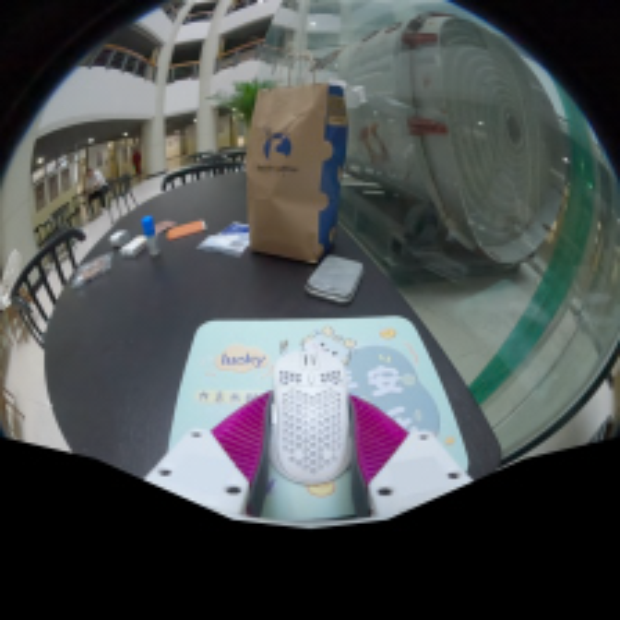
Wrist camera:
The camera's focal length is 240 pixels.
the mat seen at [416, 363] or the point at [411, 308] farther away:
point at [411, 308]
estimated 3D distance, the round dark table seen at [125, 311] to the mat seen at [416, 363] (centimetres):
39.7
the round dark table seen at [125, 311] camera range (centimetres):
28.4
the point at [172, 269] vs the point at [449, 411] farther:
point at [172, 269]
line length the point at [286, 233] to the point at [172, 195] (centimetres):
80.7
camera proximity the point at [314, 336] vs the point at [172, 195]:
point at [314, 336]
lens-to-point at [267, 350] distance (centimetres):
25.0
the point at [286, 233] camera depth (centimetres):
36.3
